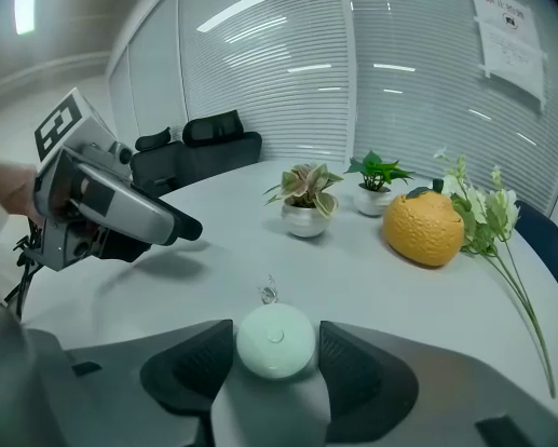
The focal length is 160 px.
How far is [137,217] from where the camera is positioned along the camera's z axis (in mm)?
87

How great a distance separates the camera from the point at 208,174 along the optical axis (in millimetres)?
834

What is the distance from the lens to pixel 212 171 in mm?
831

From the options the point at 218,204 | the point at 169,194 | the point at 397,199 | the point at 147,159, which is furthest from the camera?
the point at 147,159

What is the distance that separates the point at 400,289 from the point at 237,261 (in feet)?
0.547

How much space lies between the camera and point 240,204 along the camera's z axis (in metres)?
0.316

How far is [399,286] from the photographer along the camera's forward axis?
0.418ft

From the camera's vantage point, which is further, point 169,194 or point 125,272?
point 169,194

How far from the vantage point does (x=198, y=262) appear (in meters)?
0.171

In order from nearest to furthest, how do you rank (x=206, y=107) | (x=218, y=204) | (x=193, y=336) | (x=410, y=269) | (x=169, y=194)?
(x=193, y=336), (x=410, y=269), (x=218, y=204), (x=169, y=194), (x=206, y=107)

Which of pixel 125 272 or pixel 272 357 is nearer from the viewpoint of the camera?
pixel 272 357

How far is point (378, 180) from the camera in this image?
236mm

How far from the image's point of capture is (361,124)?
60.6 centimetres

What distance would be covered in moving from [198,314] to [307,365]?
9.3 centimetres

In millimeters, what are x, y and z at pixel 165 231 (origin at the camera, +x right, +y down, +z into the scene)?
(-76, 4, 96)

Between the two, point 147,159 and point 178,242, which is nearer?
point 178,242

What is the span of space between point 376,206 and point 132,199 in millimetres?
286

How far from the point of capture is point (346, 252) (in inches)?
6.98

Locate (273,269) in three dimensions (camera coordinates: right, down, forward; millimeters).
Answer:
(-5, 46, 159)

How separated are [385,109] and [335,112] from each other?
209 millimetres

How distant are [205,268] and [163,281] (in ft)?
0.161

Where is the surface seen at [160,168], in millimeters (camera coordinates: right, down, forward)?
(-925, -450, 1097)

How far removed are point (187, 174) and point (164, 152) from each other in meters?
0.521
